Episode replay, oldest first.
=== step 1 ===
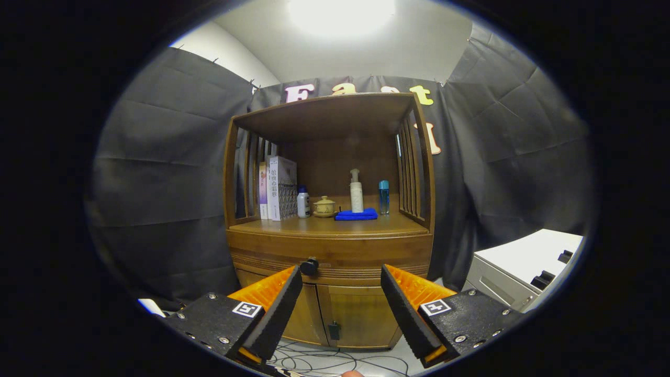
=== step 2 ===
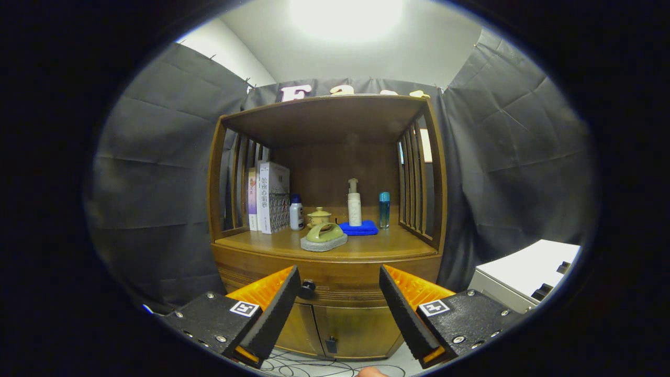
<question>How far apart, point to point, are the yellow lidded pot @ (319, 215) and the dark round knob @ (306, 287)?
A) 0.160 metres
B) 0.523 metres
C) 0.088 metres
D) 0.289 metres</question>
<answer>D</answer>
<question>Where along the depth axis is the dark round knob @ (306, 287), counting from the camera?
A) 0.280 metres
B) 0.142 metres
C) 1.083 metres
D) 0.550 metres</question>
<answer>A</answer>
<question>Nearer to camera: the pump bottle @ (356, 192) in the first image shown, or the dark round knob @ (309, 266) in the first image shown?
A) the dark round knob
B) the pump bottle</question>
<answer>A</answer>
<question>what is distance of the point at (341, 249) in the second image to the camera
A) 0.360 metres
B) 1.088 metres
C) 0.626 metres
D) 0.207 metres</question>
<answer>A</answer>
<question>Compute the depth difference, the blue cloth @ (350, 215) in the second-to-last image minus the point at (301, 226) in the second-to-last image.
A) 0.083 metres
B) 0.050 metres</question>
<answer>A</answer>
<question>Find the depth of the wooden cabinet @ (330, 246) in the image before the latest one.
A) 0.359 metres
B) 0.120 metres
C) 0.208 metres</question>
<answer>A</answer>
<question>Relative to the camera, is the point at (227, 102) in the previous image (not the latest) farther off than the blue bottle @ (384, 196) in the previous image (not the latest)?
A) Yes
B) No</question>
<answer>A</answer>
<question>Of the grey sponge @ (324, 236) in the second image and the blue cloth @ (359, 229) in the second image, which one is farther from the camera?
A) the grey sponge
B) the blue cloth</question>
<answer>B</answer>
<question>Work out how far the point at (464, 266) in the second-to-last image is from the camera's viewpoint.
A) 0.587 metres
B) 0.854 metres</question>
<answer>B</answer>
